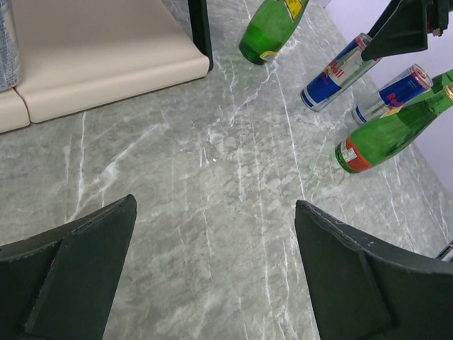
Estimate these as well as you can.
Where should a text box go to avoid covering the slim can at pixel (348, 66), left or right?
left
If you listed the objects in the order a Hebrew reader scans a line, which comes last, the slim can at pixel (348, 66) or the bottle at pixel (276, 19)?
the bottle
